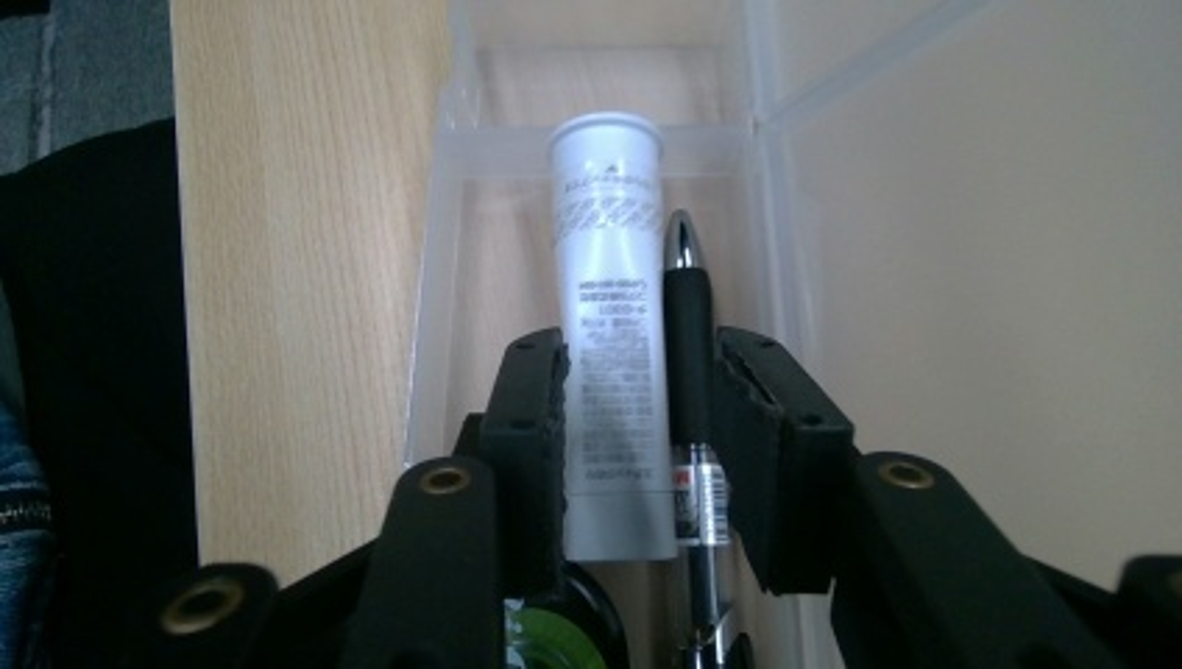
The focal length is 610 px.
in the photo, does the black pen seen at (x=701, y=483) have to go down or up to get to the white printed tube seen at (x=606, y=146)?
up
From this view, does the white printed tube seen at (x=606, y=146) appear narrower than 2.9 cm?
yes
